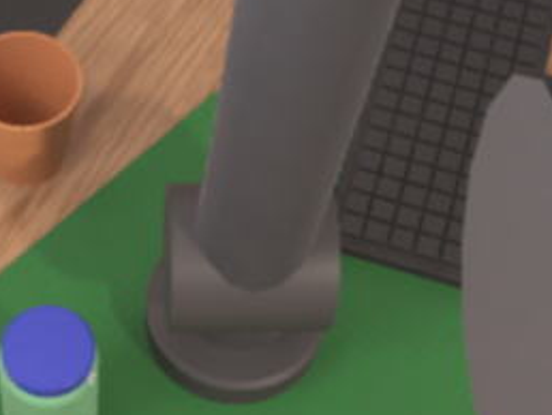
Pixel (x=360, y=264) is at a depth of forty-two inches.
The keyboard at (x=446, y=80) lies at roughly forty-five inches from the camera.
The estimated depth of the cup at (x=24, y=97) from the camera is forty-two inches.
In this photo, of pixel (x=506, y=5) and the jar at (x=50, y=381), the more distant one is pixel (x=506, y=5).
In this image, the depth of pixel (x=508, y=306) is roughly fourteen inches.
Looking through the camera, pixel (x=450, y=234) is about forty-two inches away.
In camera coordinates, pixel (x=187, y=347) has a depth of thirty-nine inches.
